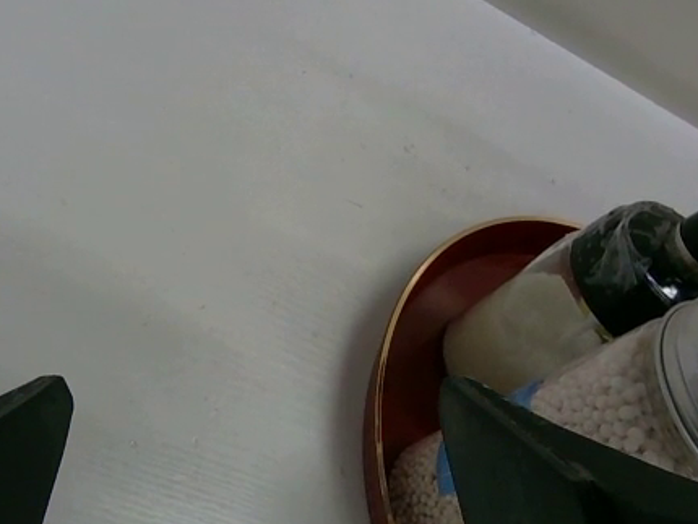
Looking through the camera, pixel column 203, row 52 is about 35.7 cm away.
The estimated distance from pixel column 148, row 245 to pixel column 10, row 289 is 6.2 cm.
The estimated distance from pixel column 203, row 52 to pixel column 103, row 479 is 24.1 cm.
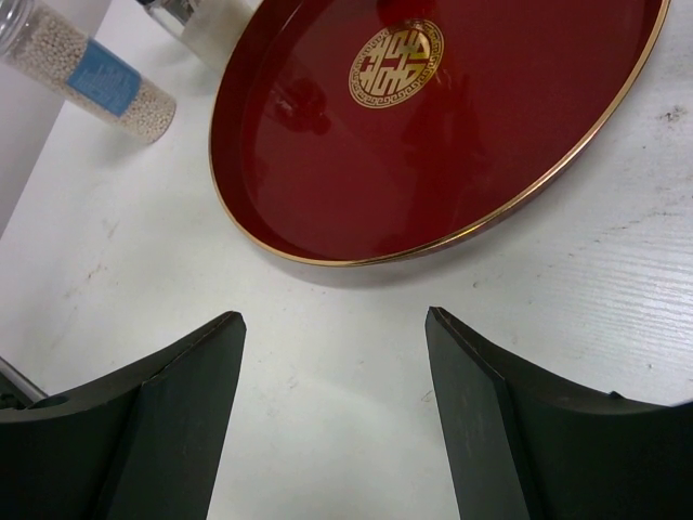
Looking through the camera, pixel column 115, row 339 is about 36.4 cm away.
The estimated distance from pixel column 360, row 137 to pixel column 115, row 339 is 26.9 cm.
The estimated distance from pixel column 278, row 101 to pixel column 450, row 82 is 14.7 cm.
